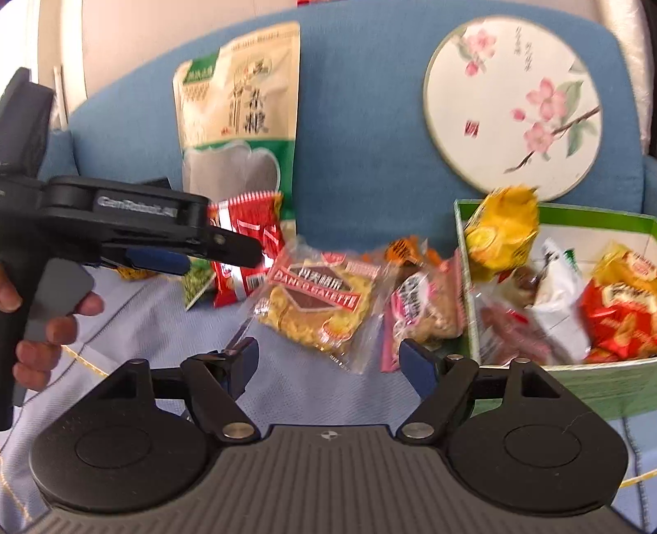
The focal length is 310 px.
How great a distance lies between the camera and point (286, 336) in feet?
0.814

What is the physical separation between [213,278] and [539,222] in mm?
336

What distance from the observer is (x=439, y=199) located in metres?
0.309

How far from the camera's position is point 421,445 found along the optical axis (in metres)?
0.054

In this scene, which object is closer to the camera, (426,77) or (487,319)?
(487,319)

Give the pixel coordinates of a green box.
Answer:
[593,392]

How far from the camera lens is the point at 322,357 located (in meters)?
0.229

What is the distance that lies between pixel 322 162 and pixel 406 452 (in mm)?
324

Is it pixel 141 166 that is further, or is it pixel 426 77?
pixel 141 166

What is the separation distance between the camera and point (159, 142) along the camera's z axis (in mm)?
389

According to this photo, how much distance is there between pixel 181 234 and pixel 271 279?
0.151 metres

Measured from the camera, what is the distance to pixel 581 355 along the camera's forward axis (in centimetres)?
15.2

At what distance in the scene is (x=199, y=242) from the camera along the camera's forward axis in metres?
0.127

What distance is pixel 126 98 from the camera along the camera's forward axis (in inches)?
15.26

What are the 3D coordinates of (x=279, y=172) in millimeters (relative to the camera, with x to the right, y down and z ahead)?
(-57, -103, 311)

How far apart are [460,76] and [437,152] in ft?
0.288

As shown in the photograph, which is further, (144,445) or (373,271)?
(373,271)

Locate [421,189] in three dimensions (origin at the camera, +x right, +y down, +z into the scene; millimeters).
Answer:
(95, -87, 311)
